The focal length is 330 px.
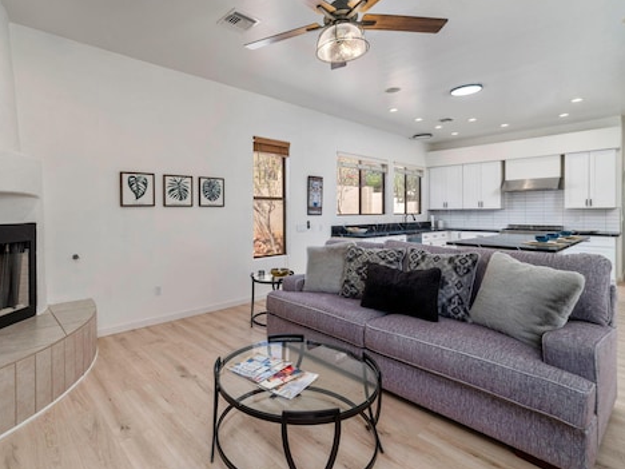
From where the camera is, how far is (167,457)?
1.69m

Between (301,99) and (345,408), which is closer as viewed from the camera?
(345,408)

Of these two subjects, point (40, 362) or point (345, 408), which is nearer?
point (345, 408)

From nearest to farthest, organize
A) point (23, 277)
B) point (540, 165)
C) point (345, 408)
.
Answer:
point (345, 408) → point (23, 277) → point (540, 165)

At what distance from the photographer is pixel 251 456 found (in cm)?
174

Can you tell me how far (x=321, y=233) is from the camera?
18.2ft

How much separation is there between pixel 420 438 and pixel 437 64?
11.4ft

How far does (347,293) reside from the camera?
2983 millimetres

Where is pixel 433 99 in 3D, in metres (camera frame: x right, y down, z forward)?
(1.67, -1.94, 4.92)

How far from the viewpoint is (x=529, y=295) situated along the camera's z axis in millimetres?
2172

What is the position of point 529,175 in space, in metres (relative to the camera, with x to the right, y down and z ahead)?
(4.04, -1.15, 6.90)

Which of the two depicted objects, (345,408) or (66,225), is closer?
(345,408)

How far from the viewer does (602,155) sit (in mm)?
6224

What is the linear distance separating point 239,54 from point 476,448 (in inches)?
139

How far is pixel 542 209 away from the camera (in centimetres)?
709

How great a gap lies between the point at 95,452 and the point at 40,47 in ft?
10.5

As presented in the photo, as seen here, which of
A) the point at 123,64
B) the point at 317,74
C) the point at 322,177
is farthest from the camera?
the point at 322,177

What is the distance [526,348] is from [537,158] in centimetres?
597

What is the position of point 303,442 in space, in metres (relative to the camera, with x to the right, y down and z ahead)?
(-0.07, 1.12, 1.88)

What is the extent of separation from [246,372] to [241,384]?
80 millimetres

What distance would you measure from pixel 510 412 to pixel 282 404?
1.18 m

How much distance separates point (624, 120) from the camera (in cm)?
659

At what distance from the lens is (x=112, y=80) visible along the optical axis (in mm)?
3040
